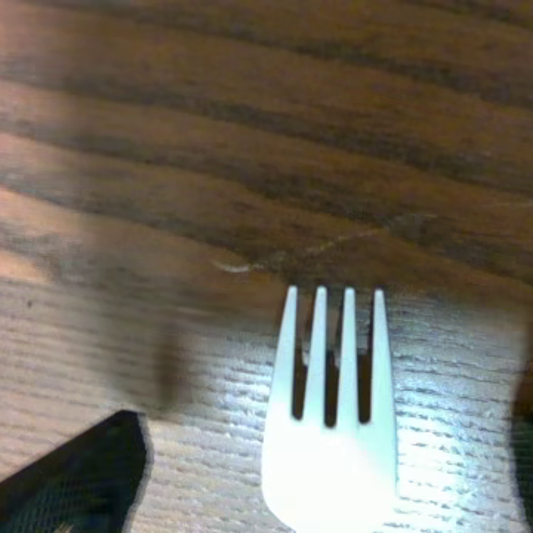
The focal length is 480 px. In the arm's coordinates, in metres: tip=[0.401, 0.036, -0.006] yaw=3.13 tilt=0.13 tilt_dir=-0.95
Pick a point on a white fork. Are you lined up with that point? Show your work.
White fork: at (327, 465)
Going straight down, the gripper lands at: (318, 437)
Error right in the picture ≈ 0.002 m
Error up in the picture ≈ -0.001 m
Picture right, in the arm's axes = (cos(yaw), sin(yaw)) = (cos(3.13), sin(3.13)) = (-1.000, 0.012)
Picture up, in the arm's axes = (-sin(yaw), cos(yaw)) = (-0.012, -1.000)
Move = error right * picture right + error up * picture up = 0.002 * (-1.000, 0.012) + (-0.001) * (-0.012, -1.000) = (-0.002, 0.001) m
Goal = tip + move = (0.401, 0.036) + (-0.002, 0.001) = (0.399, 0.037) m
Distance to move = sqrt((-0.002)^2 + 0.001^2) = 0.002 m
Lined up (within 0.02 m)? 0.002 < 0.02, so yes
